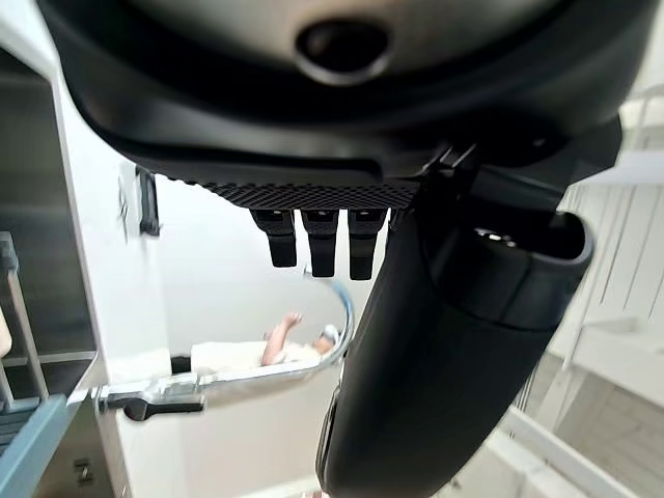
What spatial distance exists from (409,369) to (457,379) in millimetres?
11

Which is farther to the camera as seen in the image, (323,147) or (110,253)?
(110,253)

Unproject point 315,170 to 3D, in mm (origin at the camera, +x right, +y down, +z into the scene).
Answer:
(-7, -20, 70)

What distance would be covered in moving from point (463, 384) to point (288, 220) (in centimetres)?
7.9

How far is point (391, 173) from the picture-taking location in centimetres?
6.8

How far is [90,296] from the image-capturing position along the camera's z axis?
0.451m

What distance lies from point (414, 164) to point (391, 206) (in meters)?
0.022

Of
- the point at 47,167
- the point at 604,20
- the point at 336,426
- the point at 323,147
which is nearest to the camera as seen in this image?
the point at 604,20

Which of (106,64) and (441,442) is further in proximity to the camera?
(441,442)

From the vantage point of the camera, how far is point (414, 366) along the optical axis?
2.66 inches

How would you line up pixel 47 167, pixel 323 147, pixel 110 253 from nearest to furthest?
pixel 323 147, pixel 47 167, pixel 110 253

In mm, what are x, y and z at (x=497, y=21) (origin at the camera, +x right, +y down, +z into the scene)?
(21, -33, 43)

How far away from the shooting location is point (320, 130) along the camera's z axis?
0.058 m

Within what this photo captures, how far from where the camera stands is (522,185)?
0.198 ft

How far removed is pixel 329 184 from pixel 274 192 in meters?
0.017

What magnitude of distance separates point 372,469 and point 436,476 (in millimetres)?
17

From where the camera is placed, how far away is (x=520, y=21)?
0.044 meters

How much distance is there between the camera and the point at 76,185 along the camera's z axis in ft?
1.425

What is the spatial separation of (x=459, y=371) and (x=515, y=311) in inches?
0.70

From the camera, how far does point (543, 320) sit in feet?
0.203

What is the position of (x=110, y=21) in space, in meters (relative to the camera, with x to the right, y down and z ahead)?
(-0.034, -0.035, 0.045)

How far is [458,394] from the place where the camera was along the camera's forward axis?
2.75 inches

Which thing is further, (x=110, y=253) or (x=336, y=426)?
(x=110, y=253)
